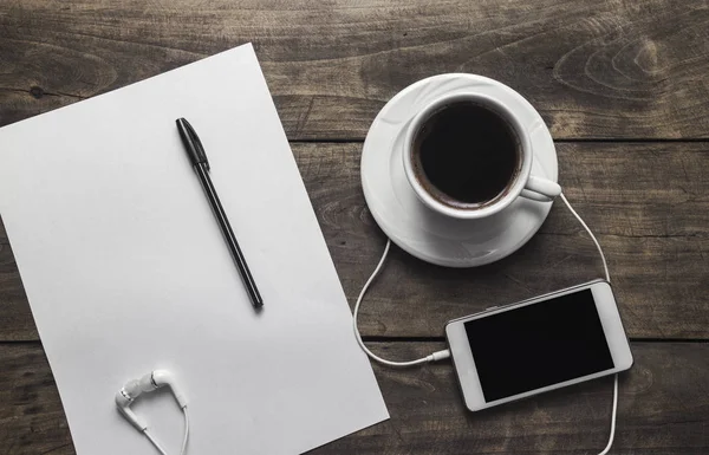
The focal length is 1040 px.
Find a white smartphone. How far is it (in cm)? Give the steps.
Position in the image: (538, 344)
Opposite edges: (455, 368), (620, 323)
Span in the image = √((620 - 455)² + (368 - 323)²) = 171 px
Actual span ≈ 12.8 cm
Distance = focal length × actual span / span in the image = 1040 × 12.8 / 171 = 77.8 cm
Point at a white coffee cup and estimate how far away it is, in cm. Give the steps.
Position in the image: (515, 181)
Opposite edges: (405, 134), (558, 194)
Span in the image = √((558 - 405)² + (194 - 134)²) = 164 px
Actual span ≈ 11.4 cm
Distance = focal length × actual span / span in the image = 1040 × 11.4 / 164 = 72.3 cm
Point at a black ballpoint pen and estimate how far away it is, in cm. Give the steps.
Position in the image: (216, 206)
Opposite edges: (181, 118), (259, 307)
Span in the image = √((259 - 181)² + (307 - 118)²) = 204 px
Actual span ≈ 15.4 cm
Distance = focal length × actual span / span in the image = 1040 × 15.4 / 204 = 78.5 cm
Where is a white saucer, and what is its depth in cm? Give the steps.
Position in the image: (430, 223)
Opposite edges: (381, 112), (515, 249)
Span in the image = √((515 - 381)² + (249 - 112)²) = 192 px
Actual span ≈ 14.2 cm
Distance = focal length × actual span / span in the image = 1040 × 14.2 / 192 = 76.9 cm
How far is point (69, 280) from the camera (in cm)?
78.6
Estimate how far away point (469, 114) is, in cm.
73.7
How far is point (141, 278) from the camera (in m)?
0.786
